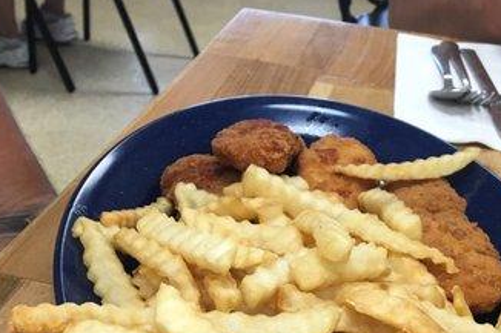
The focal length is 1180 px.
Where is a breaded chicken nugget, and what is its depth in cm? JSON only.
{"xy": [467, 260], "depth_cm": 63.0}
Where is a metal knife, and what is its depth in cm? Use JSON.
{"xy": [497, 108], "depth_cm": 84.7}
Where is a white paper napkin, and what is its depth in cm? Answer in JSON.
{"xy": [455, 114], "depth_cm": 83.4}
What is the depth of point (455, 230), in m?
0.656
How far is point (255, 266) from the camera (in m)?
0.554
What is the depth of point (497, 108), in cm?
84.7
